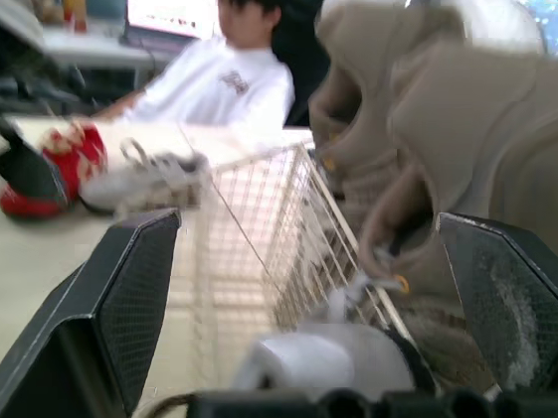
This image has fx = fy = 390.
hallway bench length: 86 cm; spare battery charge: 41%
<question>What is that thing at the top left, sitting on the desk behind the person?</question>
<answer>It looks like an open laptop with a lit screen.</answer>
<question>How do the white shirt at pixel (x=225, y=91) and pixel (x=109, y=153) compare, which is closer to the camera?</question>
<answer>pixel (x=109, y=153)</answer>
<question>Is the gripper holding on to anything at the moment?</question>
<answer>No, its two dark fingers are wide open and don't appear to be gripping anything.</answer>
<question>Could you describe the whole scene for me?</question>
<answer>A gripper with two dark textured fingers is open over a pale table, with a white wire basket in front of it and a red item and a grey shoe on the left. Large brownish padded items stand on the right, along with a grey and white object near the bottom. In the background, someone in a white shirt sits near a desk with a laptop, and the picture is rather blurry.</answer>
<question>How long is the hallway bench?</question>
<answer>86 cm</answer>
